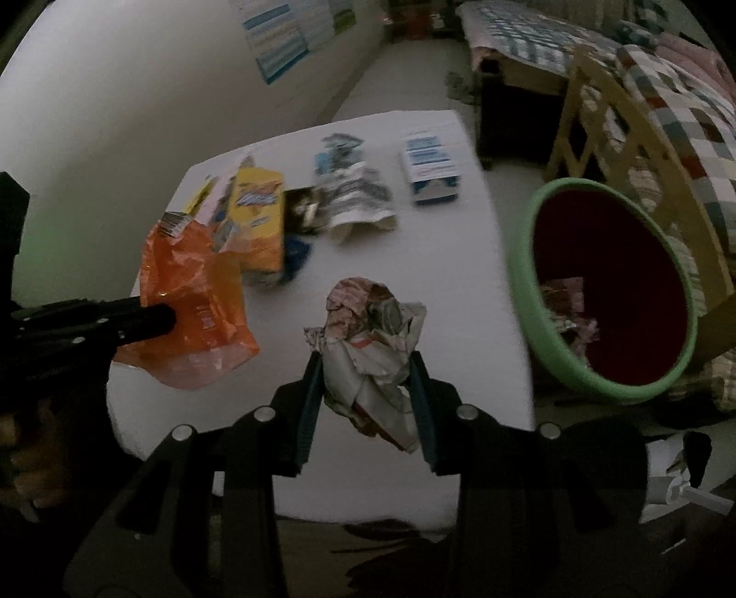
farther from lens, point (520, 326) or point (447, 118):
Point (447, 118).
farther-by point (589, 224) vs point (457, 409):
0.19 metres.
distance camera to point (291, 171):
0.38 metres.
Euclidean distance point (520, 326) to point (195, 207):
0.41 metres.
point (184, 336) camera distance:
0.15 metres.
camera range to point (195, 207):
0.32 metres.
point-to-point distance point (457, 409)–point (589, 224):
0.34 metres.
